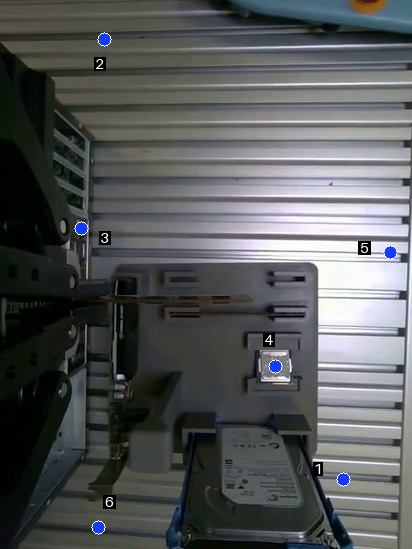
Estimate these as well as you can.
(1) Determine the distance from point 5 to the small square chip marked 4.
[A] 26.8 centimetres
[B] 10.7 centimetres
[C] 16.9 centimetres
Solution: [C]
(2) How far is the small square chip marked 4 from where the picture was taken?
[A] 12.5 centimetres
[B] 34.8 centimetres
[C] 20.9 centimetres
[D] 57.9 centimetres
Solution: [B]
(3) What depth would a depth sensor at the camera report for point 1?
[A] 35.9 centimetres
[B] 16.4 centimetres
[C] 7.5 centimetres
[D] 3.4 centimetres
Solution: [A]
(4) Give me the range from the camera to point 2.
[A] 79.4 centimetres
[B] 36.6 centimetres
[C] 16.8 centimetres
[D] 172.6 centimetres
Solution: [B]
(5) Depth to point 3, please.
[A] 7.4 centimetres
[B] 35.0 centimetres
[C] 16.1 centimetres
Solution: [B]
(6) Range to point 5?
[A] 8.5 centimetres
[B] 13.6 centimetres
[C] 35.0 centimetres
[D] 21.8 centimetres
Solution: [C]
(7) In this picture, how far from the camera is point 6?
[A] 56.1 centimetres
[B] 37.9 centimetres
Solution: [B]
